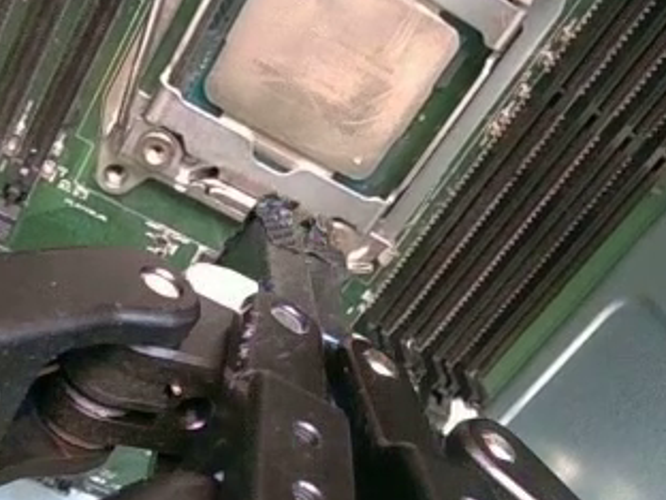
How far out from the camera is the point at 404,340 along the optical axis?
8.65 inches

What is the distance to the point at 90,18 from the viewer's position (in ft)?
0.577

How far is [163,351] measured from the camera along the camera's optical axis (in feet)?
0.349

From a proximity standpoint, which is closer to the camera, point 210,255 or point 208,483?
point 208,483

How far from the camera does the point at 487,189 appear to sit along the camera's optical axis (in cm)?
20.6

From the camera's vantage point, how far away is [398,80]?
0.604 ft

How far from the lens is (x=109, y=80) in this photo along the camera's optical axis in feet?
0.601

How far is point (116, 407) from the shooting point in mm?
105

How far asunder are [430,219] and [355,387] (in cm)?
9.6

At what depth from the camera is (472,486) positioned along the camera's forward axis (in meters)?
0.099

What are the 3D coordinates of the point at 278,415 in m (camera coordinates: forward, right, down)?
(0.091, -0.006, 0.018)

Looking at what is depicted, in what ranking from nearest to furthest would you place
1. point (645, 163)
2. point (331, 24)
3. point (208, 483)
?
point (208, 483)
point (331, 24)
point (645, 163)

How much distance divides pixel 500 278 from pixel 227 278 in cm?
10.2

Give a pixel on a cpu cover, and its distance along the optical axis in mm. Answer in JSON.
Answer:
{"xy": [150, 122], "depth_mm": 183}

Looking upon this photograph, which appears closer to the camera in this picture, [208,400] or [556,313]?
[208,400]

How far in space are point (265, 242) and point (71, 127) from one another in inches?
2.63

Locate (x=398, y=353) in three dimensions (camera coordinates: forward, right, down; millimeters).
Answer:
(217, 16, 26)

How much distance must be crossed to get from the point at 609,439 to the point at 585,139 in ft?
0.223
